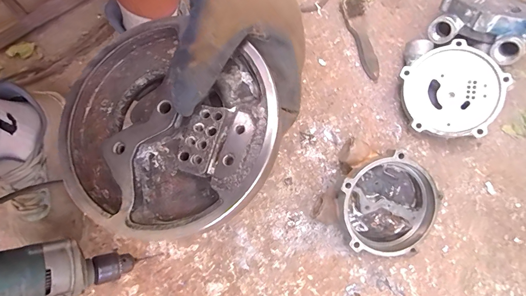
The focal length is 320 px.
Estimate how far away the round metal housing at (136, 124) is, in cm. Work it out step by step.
Edge pixels: (169, 17), (168, 239)
Real span: about 14.3 cm
Span in the image = sqrt((169 - 168)^2 + (239 - 17)^2) = 222 px
Distance = focal length * real span / span in the image = 320 * 14.3 / 222 = 20.6 cm
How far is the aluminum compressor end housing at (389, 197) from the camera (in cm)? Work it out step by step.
Edge pixels: (395, 150), (395, 256)
Real span: about 18.1 cm
Span in the image = 256 - 150 = 106 px
Distance = focal length * real span / span in the image = 320 * 18.1 / 106 = 54.6 cm
